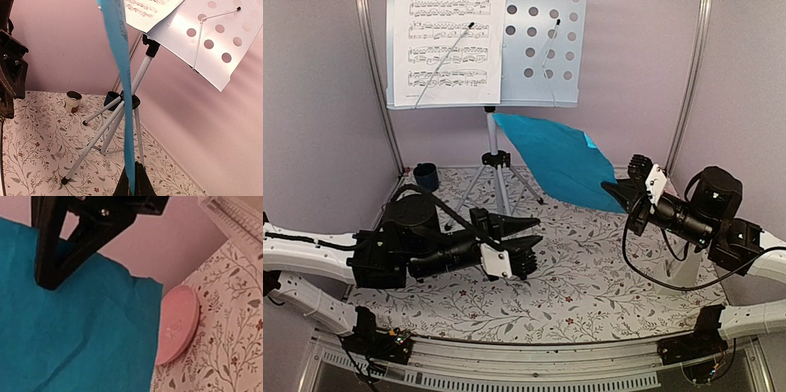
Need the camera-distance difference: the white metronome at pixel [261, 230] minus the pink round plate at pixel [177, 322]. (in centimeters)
-31.3
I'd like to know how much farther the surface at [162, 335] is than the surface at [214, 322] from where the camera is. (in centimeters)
15.1
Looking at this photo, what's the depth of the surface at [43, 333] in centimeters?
20.7
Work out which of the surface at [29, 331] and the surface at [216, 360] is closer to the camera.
surface at [29, 331]
